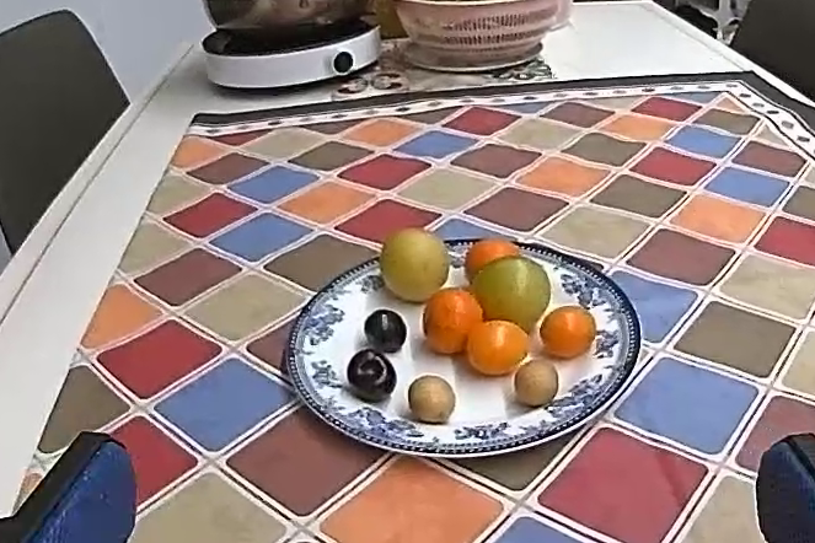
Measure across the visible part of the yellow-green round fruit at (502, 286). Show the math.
True span ≈ 5.1 cm
Opposite edges: (472, 276), (550, 302)
Span in pixels = √((550 − 472)² + (302 − 276)²) = 82 px
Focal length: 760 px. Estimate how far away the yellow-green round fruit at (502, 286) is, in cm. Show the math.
Distance = focal length × true span ÷ span in pixels = 760 × 5.1 ÷ 82 = 47.3 cm
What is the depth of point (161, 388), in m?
0.446
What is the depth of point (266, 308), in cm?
52.2
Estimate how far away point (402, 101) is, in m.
0.903
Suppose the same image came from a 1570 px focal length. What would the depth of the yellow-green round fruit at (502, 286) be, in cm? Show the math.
Distance = focal length × true span ÷ span in pixels = 1570 × 5.1 ÷ 82 = 97.6 cm
